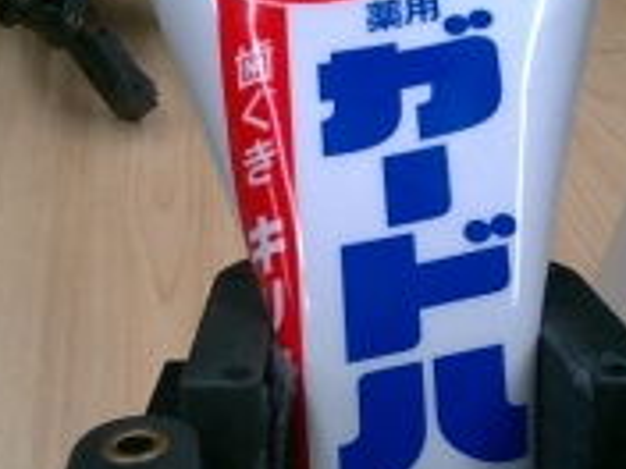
What's the as-the-crow-flies distance from the white toothpaste tube near (410,243) to the surface at (321,396)?
18 millimetres
Give me the depth of the white toothpaste tube near (410,243).
78 millimetres
Find the depth of the surface at (282,271).
79 millimetres
Which is more close to camera, the surface at (147,286) or the surface at (425,119)?
the surface at (425,119)
With the surface at (321,396) as zero, what's the depth of the surface at (193,154)?
260 millimetres
What's the distance between the surface at (147,286) and the surface at (467,30)?
224 millimetres
What's the depth to the surface at (385,65)?
75 millimetres
Compute the depth of the surface at (467,30) in camera coordinates.
75 millimetres
